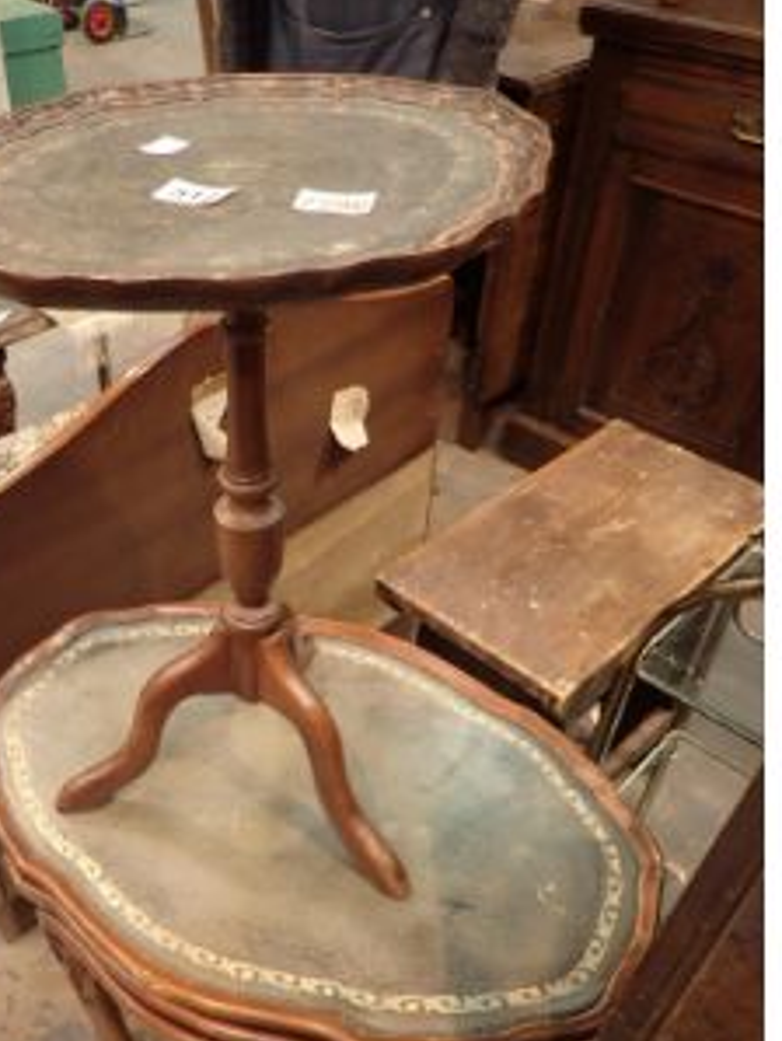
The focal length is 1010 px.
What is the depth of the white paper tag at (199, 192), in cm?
68.1
